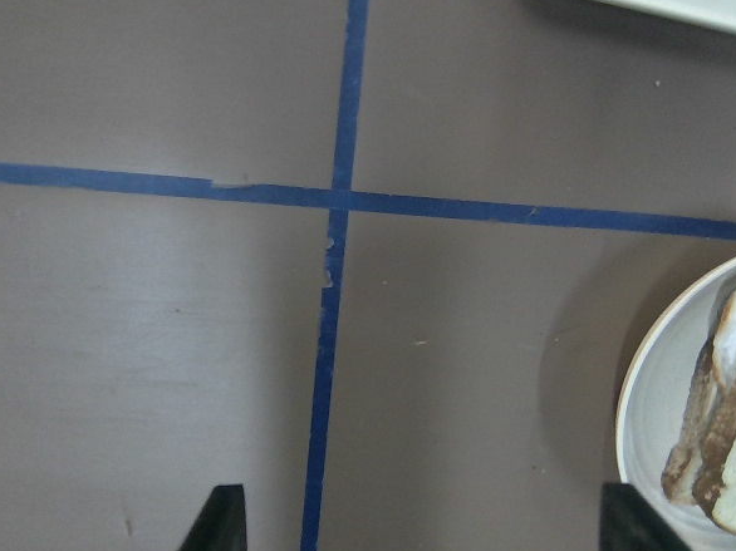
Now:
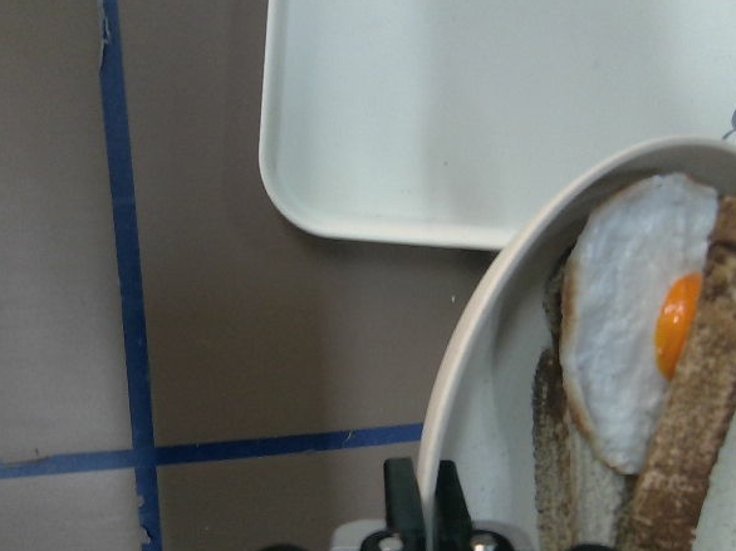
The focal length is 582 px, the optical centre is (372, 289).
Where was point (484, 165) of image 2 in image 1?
out of view
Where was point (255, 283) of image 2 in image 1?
[470, 33]
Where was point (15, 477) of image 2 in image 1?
[222, 199]
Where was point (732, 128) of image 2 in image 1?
out of view
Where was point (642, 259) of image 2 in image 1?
out of view
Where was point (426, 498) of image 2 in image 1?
on the gripper
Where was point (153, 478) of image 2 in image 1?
[345, 222]
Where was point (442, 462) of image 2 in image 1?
on the gripper
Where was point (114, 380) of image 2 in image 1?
[326, 115]
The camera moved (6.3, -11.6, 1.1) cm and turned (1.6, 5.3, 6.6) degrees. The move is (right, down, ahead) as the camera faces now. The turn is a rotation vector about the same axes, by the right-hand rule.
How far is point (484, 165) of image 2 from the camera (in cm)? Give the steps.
Match in image 1: out of view, so can't triangulate
Estimated depth ≈ 28.2 cm
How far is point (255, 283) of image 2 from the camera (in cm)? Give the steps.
Match in image 1: (470, 33)
Lens distortion: small
Corrected for the turn = (470, 33) rotated by (-1.6, -5.3, -6.6) degrees = (386, 48)
Disparity in y = 48 - 283 = -235 px
Pixels from centre = 48 - 289 = -241 px
Depth = (focal length · move down - pixels from centre · move ahead) / disparity = (582 · (-11.6) - (-241) · 1.1) / (-235) = (-6751.2 - (-265.1)) / (-235) = -6486.1 / (-235) = 27.6 cm
